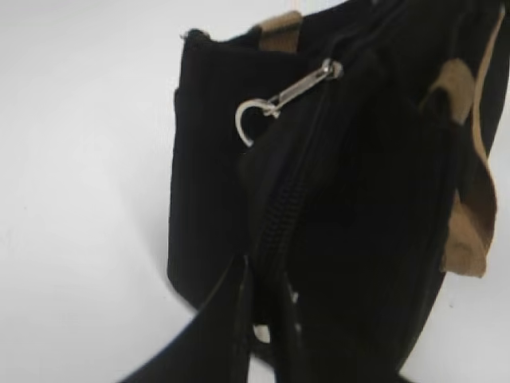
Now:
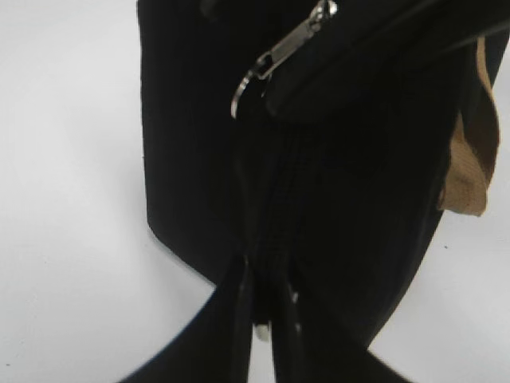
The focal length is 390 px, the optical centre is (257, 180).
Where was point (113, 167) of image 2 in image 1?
[138, 223]
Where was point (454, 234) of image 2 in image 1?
[458, 294]
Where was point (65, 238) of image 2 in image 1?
[92, 290]
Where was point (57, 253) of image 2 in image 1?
[85, 304]
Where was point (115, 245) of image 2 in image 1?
[138, 297]
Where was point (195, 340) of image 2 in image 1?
on the gripper
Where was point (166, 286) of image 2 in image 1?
hidden
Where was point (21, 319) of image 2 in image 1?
[50, 368]
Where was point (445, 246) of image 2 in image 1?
[451, 306]
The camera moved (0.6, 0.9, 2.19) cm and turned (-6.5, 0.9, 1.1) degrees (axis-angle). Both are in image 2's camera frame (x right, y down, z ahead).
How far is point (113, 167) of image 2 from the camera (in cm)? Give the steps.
In image 1: (138, 223)
Lens distortion: small
Without the rotation = (138, 223) rotated by (6.5, -0.9, -1.1) degrees = (132, 181)
Shift in x = 132 - 113 = 19 px
Pixels from centre = 132 - 257 = -125 px
Depth = (focal length * move right - pixels from centre * move ahead) / shift = (390 * 0.6 - (-125) * 2.19) / 19 = (234 - (-273.75)) / 19 = 507.75 / 19 = 26.7 cm
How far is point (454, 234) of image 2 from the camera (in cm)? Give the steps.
In image 1: (458, 294)
Lens distortion: small
Without the rotation = (458, 294) rotated by (6.5, -0.9, -1.1) degrees = (447, 243)
Shift in y = 243 - 234 = 9 px, too small to triangulate
Estimated depth ≈ 26.1 cm
